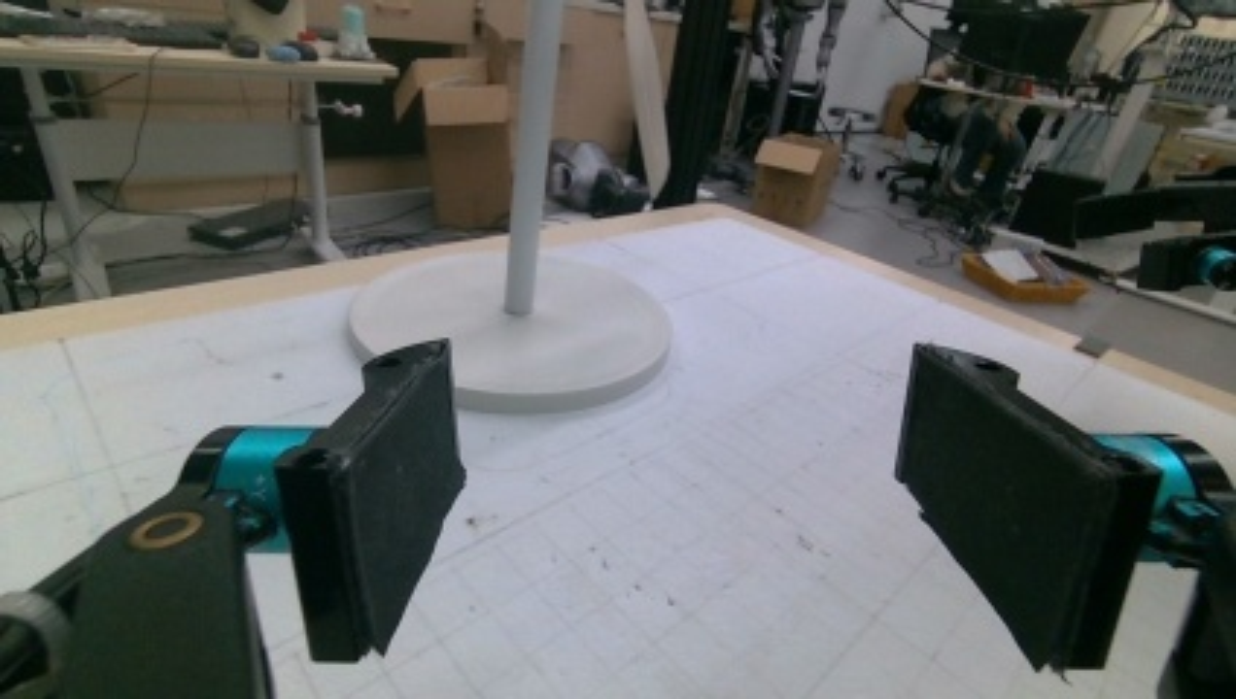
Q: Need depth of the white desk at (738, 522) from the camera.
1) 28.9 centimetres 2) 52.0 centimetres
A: 1
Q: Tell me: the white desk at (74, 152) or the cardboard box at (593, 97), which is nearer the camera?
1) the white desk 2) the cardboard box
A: 1
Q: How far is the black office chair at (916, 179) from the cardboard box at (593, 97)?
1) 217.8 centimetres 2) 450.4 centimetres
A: 1
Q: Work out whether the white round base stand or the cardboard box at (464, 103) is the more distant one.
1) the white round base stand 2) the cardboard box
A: 2
